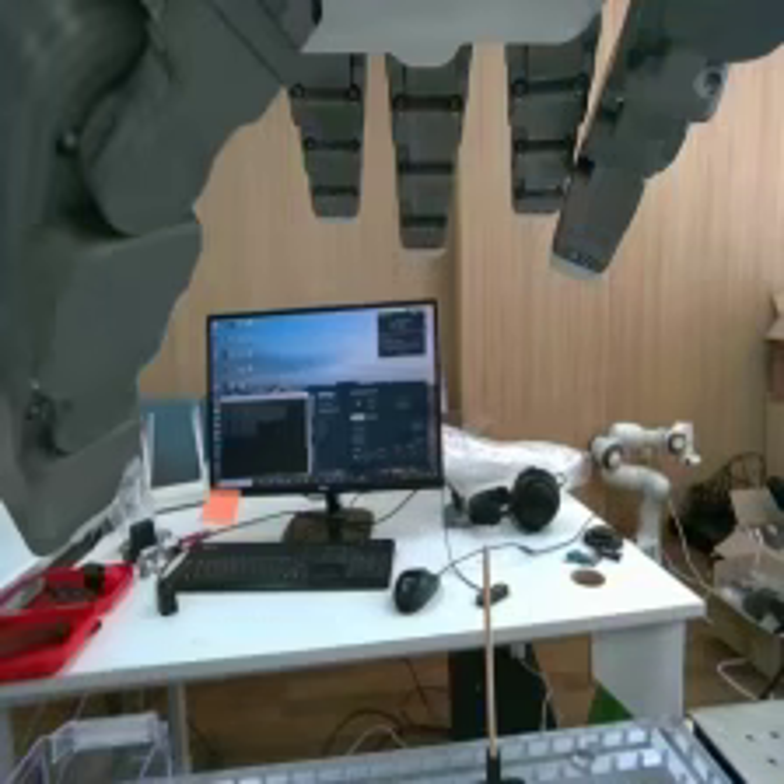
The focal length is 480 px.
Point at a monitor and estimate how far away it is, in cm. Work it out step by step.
Location: (327, 400)
Edges: (208, 397), (439, 397)
Size in the image = 439 - 208 = 231 px
True size ~ 54.0 cm
Depth = focal length * true size / size in the image = 480 * 54.0 / 231 = 112.2 cm
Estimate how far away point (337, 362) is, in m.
1.11
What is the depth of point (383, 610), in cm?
81.9
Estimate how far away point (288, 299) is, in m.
2.78
